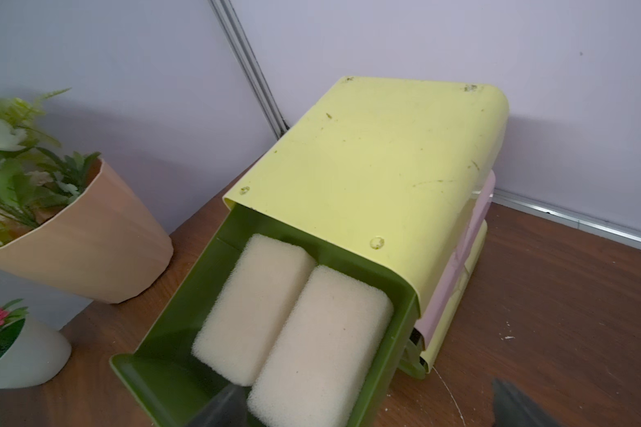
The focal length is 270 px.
**Question:** The drawer seen at <193, 293> — left of the gripper or not?
**Answer:** Yes

**Question:** How far to go forward till I'm level with the drawer seen at <193, 293>, in meters? Roughly is fine. Digits only.
**Answer:** 0.14

